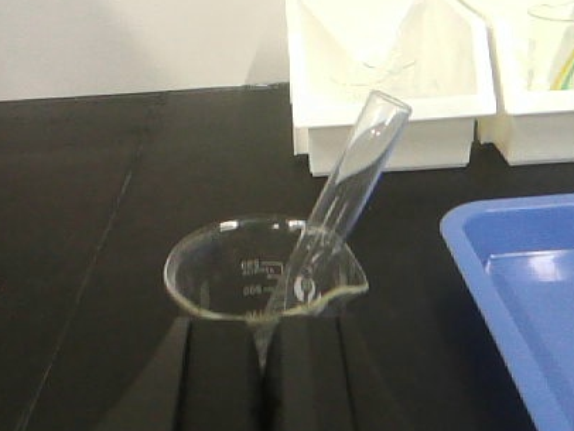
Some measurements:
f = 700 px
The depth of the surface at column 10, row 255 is 0.492 meters.
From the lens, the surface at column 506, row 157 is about 0.565 meters away.
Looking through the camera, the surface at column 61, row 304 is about 0.434 meters away.
